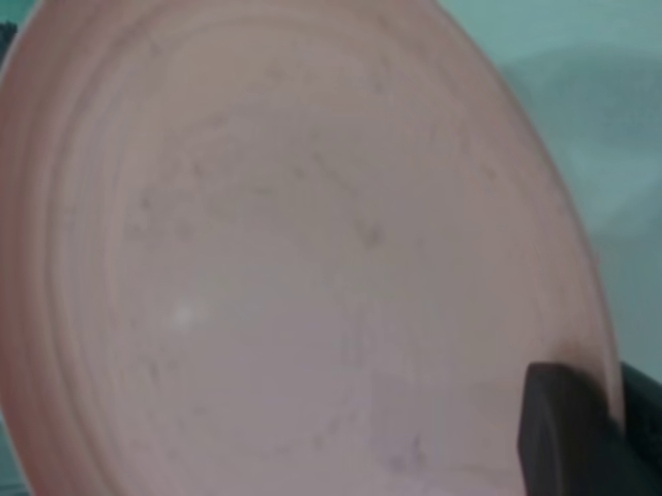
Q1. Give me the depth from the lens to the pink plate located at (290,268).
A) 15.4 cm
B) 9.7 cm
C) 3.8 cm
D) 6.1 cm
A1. A

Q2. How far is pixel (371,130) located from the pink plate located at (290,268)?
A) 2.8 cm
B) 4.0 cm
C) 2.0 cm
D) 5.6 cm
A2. B

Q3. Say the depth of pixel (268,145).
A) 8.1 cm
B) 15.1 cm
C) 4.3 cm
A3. B

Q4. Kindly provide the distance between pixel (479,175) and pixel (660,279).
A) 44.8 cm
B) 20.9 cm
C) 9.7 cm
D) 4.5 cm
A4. C

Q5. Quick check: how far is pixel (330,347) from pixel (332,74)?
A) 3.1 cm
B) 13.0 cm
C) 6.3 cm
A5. C

